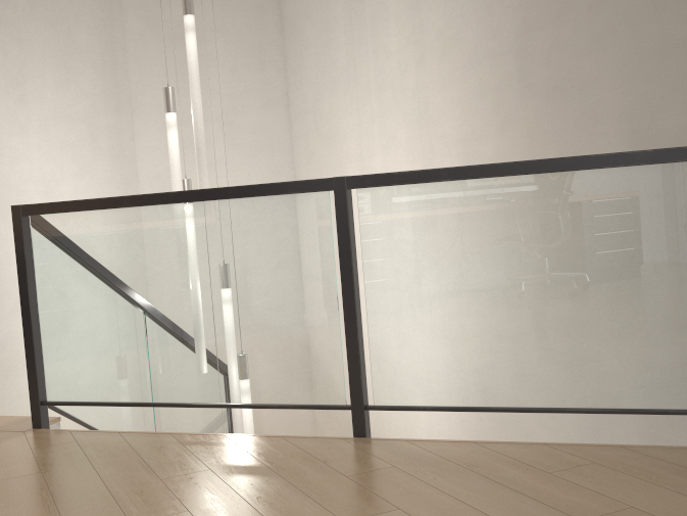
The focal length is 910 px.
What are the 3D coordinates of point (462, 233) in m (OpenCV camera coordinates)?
(0.43, -0.09, 3.30)

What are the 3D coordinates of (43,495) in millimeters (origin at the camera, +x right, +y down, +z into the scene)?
(-1021, 805, 3074)

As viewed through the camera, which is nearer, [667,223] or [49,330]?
[667,223]

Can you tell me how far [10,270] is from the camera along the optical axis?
5.27 meters

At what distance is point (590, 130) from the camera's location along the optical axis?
3.91 meters

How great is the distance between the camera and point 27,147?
5.45 metres

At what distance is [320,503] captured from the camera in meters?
2.79

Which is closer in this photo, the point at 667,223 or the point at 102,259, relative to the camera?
the point at 667,223

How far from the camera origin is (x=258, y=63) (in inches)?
273

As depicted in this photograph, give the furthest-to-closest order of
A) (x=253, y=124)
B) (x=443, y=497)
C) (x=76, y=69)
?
(x=253, y=124), (x=76, y=69), (x=443, y=497)

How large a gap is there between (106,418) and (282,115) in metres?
3.23

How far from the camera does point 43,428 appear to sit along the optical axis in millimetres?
4035

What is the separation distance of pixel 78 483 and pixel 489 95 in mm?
2703

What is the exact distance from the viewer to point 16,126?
538 cm

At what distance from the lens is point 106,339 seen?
3888mm

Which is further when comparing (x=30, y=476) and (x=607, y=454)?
(x=30, y=476)

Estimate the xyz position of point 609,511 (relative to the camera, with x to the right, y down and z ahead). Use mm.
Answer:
(740, 703, 2554)

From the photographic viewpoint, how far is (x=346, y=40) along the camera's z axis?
5984 mm

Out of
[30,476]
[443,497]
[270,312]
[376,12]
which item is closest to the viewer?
[443,497]

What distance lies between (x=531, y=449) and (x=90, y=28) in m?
4.38

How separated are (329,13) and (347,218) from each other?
3159mm

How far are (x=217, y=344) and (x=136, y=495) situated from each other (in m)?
0.84

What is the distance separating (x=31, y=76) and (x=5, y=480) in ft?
9.97
